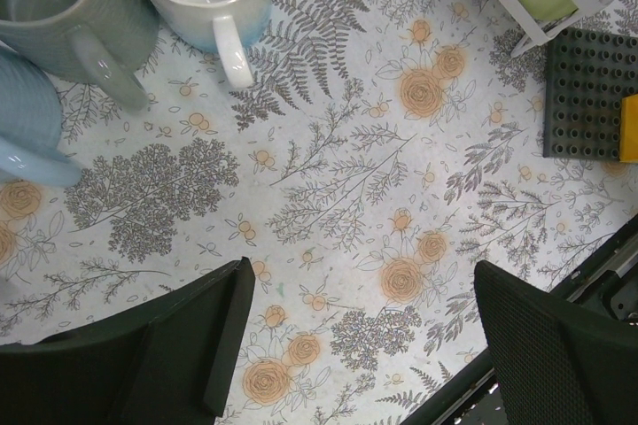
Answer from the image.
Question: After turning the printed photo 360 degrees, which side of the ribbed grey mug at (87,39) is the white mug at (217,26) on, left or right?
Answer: Right.

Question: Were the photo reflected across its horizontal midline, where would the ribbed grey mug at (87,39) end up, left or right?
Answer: Left.

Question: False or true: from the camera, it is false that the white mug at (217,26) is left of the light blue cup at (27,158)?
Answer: True.

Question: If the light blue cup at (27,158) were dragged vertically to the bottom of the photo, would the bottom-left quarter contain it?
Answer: Yes.

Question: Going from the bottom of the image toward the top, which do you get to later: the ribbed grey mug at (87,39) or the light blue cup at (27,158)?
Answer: The ribbed grey mug.

